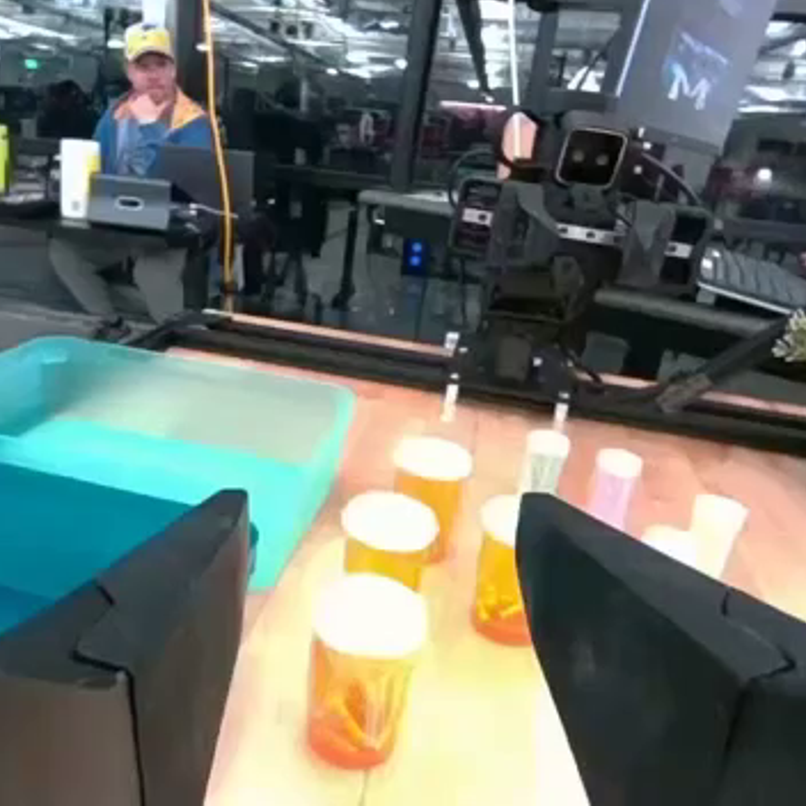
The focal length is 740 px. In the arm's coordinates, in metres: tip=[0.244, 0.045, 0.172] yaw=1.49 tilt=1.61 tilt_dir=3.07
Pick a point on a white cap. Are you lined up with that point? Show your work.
White cap: pixel (390, 520)
Going straight down, the gripper lands: below the image
Offset right in the image ≈ 0.043 m
Offset up in the image ≈ 0.251 m
Image right, in the arm's axes = (cos(yaw), sin(yaw)) = (cos(1.49), sin(1.49)) = (0.081, 0.997)
Image up, in the arm's axes = (-sin(yaw), cos(yaw)) = (-0.997, 0.081)
Move = offset right × image right + offset up × image up = 0.043 × (0.081, 0.997) + 0.251 × (-0.997, 0.081) = (-0.247, 0.063) m
Goal = tip + move = (0.244, 0.045) + (-0.247, 0.063) = (-0.003, 0.108) m
Distance to move = √((-0.247)² + 0.063²) = 0.255 m
Lined up (within 0.02 m)? 0.255 ≥ 0.02, so no
